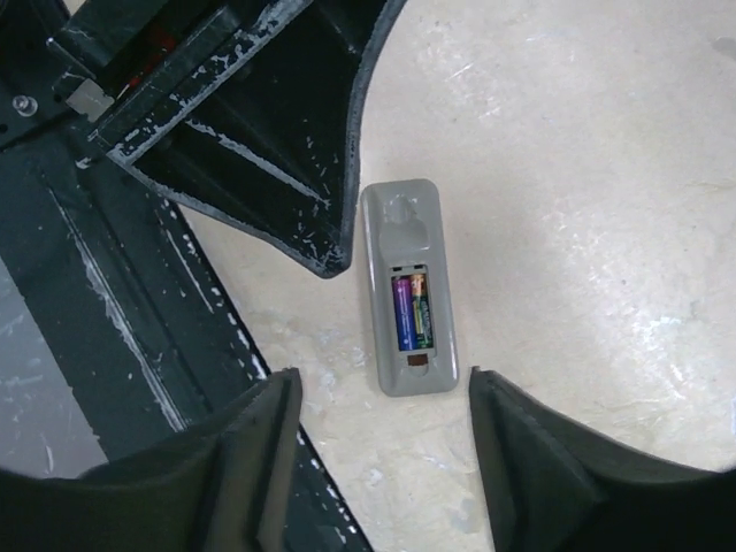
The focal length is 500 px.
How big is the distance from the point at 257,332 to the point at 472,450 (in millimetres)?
156

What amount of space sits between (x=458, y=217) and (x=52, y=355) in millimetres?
272

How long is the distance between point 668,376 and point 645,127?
0.163 metres

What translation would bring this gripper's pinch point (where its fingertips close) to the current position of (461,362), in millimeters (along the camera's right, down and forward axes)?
(54, 27, 168)

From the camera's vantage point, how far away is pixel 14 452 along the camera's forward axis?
318 mm

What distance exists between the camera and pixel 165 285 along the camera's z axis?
1.070 feet

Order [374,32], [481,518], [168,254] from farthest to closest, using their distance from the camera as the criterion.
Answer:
[168,254], [481,518], [374,32]

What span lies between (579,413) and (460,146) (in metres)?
0.187

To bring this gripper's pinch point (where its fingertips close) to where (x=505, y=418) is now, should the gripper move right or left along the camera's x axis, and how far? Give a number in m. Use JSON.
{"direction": "right", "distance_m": 0.023}

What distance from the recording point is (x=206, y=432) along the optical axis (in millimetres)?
94

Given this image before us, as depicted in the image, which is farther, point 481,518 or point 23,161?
point 23,161

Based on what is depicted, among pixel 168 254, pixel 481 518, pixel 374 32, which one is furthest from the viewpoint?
pixel 168 254

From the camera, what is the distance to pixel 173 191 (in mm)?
134

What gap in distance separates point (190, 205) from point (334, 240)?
0.148 feet

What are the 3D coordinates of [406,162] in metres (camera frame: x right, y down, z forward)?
(0.025, -0.074, 0.327)

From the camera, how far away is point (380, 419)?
1.035ft

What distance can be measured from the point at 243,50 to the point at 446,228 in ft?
0.757

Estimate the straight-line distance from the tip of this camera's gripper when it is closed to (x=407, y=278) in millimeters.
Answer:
156

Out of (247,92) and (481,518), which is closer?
(247,92)

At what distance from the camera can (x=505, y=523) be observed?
0.103m

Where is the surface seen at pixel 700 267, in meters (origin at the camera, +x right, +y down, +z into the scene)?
(0.216, -0.006, 0.311)

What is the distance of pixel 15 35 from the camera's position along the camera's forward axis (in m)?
0.334

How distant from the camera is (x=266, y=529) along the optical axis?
10.6 centimetres

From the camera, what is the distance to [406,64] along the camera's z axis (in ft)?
1.087

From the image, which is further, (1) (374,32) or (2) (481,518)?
(2) (481,518)

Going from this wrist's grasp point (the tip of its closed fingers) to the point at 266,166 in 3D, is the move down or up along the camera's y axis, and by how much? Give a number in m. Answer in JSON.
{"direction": "up", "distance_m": 0.058}

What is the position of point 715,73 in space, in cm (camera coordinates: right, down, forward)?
(23.2, -13.6, 32.0)
